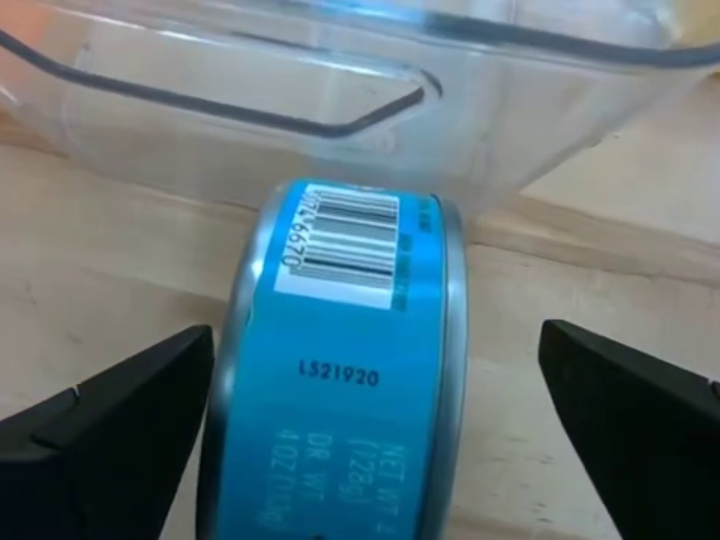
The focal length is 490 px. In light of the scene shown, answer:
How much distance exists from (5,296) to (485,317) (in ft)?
0.489

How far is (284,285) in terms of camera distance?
0.232ft

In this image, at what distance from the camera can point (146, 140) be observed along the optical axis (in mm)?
160

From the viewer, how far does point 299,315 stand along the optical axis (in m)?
0.069

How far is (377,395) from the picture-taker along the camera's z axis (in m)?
0.067

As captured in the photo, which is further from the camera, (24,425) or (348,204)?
(348,204)

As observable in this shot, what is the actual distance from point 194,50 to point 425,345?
150mm

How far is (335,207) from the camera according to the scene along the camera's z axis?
8.2cm

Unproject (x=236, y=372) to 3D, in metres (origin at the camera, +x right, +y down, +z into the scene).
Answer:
(-0.017, 0.014, 0.067)

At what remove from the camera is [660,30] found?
0.617ft

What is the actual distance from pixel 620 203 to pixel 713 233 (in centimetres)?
3.3

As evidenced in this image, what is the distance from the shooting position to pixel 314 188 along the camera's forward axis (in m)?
0.086

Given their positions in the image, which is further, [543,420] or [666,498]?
[543,420]

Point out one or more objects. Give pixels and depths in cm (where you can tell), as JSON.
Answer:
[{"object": "clear bin", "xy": [315, 89]}, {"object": "blue tin can", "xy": [345, 360], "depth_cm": 6.8}]

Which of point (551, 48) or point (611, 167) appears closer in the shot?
point (551, 48)

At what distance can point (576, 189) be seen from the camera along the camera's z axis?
0.171 metres

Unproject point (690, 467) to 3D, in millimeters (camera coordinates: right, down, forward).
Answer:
(46, 28, 70)
